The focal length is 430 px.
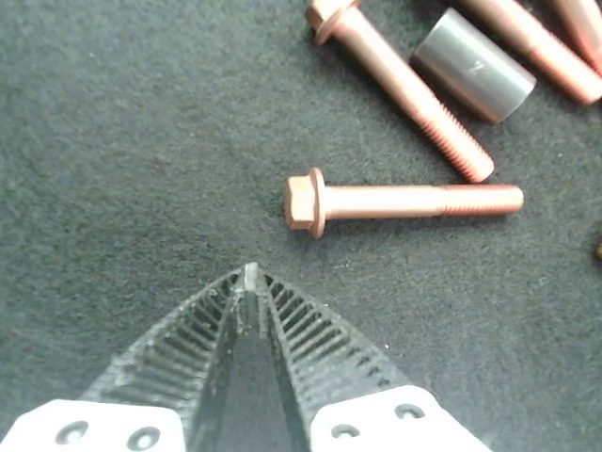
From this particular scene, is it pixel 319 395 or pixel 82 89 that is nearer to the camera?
pixel 319 395

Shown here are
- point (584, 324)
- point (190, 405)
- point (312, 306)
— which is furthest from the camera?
point (584, 324)

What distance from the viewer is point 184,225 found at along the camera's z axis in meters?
0.127

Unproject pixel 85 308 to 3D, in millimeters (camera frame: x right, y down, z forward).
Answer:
(-60, 26, 124)

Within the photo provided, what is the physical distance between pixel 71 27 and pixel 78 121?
2.7 centimetres

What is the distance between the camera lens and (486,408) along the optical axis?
13.5 centimetres

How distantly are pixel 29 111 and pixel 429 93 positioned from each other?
0.116 metres

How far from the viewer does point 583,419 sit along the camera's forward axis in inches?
5.40

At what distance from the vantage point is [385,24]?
0.432 feet

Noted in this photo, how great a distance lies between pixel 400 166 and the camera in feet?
0.433

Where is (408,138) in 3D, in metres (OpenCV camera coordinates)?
(0.036, -0.025, 0.132)

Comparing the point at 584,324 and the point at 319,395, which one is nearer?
the point at 319,395

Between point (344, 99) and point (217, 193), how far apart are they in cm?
4.8

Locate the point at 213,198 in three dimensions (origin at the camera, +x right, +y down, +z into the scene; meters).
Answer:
(-0.024, -0.006, 0.127)

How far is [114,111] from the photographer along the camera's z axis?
12.5 centimetres

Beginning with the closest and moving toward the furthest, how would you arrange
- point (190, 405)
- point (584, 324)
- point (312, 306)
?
1. point (190, 405)
2. point (312, 306)
3. point (584, 324)

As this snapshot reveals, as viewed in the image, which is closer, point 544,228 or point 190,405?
point 190,405

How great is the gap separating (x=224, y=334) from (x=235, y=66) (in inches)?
3.06

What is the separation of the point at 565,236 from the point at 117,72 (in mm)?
147

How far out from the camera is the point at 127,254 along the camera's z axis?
12.5 cm

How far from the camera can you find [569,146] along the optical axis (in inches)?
5.37

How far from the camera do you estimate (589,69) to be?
131 mm

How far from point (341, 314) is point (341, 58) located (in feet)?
0.257
